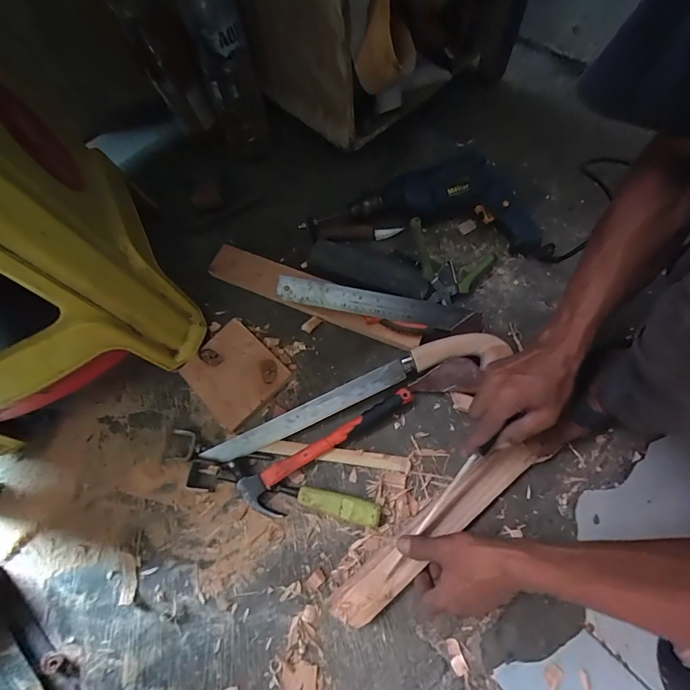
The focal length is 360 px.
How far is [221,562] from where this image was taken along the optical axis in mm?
474

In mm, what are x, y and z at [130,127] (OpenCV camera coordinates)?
(-407, -412, 692)

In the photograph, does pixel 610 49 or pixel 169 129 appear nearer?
pixel 610 49

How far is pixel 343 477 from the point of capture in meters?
0.504

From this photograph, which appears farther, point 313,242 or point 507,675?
point 313,242

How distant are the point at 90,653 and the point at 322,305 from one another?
522 millimetres

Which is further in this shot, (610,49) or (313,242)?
(313,242)

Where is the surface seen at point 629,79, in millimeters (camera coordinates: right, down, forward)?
(225, -210, 289)

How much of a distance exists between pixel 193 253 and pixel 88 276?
0.839 ft

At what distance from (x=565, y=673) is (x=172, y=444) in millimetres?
557

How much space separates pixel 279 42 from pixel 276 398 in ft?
1.820

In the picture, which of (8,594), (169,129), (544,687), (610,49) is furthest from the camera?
(169,129)

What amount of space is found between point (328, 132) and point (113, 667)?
81.5cm

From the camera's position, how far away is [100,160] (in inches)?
20.20

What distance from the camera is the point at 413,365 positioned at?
1.691 feet

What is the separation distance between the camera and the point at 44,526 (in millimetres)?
492

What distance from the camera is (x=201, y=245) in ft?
2.124

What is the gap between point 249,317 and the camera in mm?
594

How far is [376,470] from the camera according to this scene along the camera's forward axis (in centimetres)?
50.3

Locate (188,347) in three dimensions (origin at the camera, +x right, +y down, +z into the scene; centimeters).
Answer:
(-24.0, 0.4, 56.0)

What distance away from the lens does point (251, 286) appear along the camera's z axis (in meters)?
0.610

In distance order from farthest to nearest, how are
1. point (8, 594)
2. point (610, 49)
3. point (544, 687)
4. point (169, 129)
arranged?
point (169, 129) > point (8, 594) > point (544, 687) > point (610, 49)

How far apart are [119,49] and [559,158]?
0.760m
